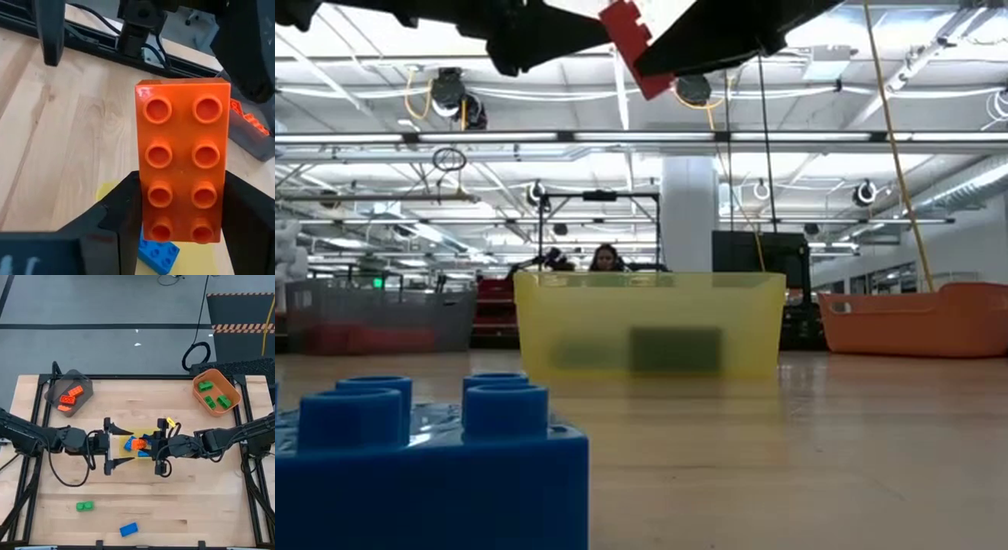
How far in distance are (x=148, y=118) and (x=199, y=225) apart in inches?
1.75

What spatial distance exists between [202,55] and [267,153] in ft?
1.15

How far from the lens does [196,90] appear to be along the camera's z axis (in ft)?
0.26

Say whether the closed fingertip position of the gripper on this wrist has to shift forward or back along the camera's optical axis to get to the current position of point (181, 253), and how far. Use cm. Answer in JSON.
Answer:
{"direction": "forward", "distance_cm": 19.4}

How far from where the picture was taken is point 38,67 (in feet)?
1.42

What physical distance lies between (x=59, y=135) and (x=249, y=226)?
32.2cm

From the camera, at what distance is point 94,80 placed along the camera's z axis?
460 millimetres

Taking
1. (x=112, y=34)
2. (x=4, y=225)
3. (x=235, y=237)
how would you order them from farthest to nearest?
(x=112, y=34) > (x=4, y=225) > (x=235, y=237)

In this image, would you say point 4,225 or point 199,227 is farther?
point 4,225

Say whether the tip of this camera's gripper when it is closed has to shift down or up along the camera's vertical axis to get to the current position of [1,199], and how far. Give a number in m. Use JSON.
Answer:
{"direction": "down", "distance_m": 0.049}

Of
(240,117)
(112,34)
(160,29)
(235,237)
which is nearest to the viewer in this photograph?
(235,237)

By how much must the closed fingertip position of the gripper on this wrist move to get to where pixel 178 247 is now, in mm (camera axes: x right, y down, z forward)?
(31, 109, 175)

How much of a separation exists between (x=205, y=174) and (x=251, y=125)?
0.41m

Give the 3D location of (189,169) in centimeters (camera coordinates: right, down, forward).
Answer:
(1.9, 1.1, 8.8)

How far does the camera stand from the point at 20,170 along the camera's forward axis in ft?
1.00

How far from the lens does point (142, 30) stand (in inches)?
19.02

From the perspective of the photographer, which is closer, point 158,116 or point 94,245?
point 94,245

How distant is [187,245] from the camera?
0.31 meters

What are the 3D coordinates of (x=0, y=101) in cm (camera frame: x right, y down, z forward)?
(-19.4, -5.0, 36.0)

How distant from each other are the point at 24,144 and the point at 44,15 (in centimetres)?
27.8

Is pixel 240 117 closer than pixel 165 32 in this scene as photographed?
Yes

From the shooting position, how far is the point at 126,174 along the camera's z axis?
0.35m

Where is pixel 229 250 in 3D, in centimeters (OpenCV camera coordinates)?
(3.1, 3.8, 8.2)

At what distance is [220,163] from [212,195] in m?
0.01

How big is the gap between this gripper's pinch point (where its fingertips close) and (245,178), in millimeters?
369

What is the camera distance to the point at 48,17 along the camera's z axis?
8.3 cm

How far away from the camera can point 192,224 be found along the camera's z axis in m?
0.09
